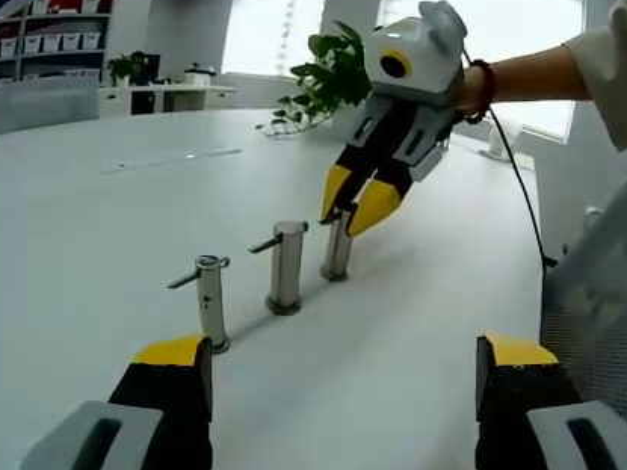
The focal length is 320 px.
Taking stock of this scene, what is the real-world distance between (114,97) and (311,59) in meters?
2.01

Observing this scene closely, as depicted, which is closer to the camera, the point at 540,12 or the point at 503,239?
the point at 503,239

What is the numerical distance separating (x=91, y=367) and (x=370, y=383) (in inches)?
6.61

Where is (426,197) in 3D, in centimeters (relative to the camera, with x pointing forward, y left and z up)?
(51.6, -19.2, 6.2)

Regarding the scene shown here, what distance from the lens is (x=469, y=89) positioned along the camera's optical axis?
0.790 ft

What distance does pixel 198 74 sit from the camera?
3306 mm

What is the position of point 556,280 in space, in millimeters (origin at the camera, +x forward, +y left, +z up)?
(278, -267, -59)

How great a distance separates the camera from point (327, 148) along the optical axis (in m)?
0.76

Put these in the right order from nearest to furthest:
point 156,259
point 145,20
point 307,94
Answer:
point 156,259 → point 307,94 → point 145,20

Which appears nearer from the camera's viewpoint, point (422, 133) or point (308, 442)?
point (308, 442)

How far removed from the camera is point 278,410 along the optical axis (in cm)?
15.3

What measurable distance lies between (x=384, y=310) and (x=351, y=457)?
0.13 m

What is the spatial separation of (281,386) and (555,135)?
2445 mm

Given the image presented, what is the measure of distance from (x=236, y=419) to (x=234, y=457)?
2.3cm

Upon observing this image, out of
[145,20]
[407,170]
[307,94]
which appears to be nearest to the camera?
[407,170]

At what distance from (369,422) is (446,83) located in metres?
0.24

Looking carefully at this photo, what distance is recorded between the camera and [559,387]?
6.7 centimetres

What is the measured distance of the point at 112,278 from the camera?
220 millimetres

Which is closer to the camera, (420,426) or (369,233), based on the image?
(420,426)

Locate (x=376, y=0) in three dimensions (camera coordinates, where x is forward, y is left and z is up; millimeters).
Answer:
(2237, -534, 2064)

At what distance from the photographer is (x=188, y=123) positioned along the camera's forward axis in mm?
882

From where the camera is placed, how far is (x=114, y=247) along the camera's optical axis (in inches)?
10.18

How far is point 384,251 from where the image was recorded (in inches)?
12.91
